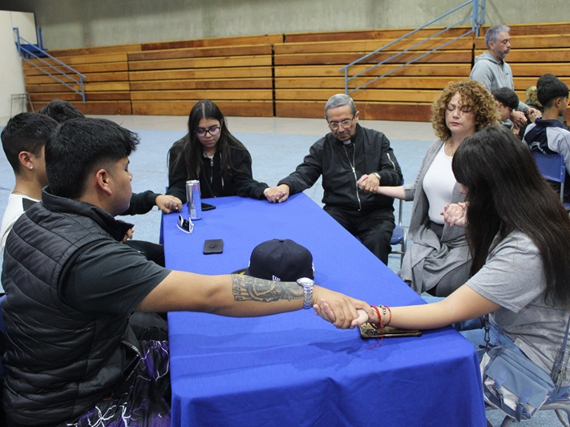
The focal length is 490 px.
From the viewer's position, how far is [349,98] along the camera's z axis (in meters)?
3.03

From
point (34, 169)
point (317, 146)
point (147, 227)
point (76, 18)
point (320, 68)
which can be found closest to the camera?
point (34, 169)

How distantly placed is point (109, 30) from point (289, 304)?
43.4 ft

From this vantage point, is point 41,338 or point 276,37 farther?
point 276,37

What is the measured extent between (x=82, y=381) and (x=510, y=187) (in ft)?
4.45

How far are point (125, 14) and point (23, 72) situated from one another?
3.96 m

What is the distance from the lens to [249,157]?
10.6ft

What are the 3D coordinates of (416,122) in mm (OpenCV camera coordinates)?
(2544, -1753, 9601)

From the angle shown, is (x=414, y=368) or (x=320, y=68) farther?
(x=320, y=68)

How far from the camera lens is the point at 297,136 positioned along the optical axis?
854 cm

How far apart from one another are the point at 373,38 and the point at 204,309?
31.7 ft

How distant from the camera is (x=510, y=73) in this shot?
4895 millimetres

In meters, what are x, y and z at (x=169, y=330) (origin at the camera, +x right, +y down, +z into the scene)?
(-0.34, 0.34, 1.45)

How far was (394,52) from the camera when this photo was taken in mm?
9801

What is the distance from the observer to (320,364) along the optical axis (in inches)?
49.8

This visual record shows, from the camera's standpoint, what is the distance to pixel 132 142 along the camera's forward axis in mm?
1511

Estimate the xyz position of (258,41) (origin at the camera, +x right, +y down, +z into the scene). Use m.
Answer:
(-0.60, -3.89, 11.15)

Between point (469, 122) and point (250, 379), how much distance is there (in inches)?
72.6

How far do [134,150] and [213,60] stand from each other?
10709 millimetres

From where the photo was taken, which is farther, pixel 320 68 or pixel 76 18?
pixel 76 18

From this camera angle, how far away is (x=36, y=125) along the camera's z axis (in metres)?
2.19

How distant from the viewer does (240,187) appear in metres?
3.11

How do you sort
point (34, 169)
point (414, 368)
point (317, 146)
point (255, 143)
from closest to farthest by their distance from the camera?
point (414, 368)
point (34, 169)
point (317, 146)
point (255, 143)
